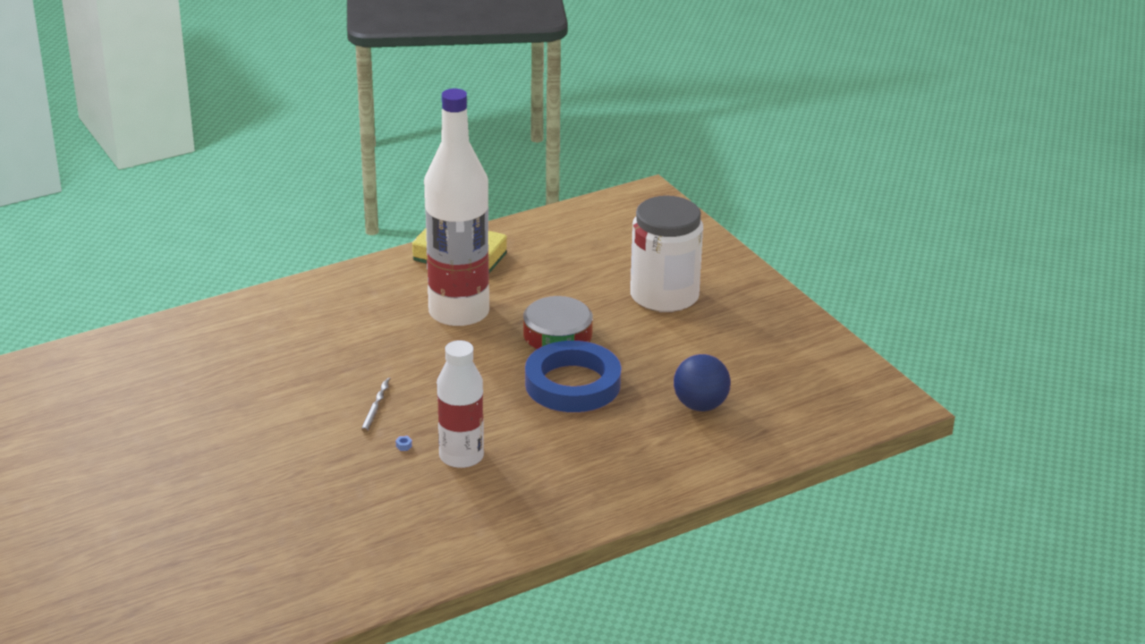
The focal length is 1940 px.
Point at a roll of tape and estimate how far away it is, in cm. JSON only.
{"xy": [572, 394], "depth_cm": 224.4}
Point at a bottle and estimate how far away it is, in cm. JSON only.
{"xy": [457, 222], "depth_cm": 232.1}
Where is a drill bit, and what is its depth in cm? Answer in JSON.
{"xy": [375, 407], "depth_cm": 224.5}
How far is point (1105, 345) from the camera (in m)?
3.75
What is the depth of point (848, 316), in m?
3.83
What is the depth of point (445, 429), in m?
2.14
